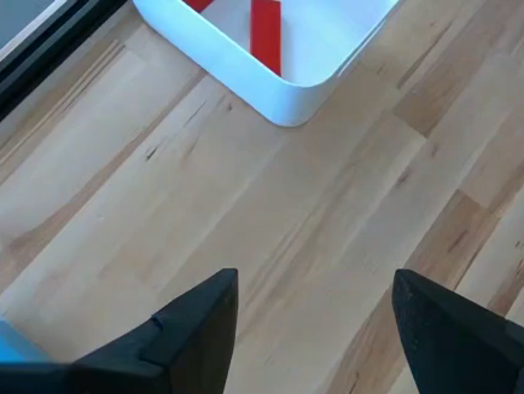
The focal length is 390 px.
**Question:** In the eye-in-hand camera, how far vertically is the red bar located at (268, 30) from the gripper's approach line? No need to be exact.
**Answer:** The red bar located at (268, 30) is 9 cm up.

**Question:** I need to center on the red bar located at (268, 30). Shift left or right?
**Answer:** Left!

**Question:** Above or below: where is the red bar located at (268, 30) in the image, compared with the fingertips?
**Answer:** In the image, the red bar located at (268, 30) is above the fingertips.

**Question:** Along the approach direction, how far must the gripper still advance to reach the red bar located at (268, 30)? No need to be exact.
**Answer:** That'd be 26 cm.

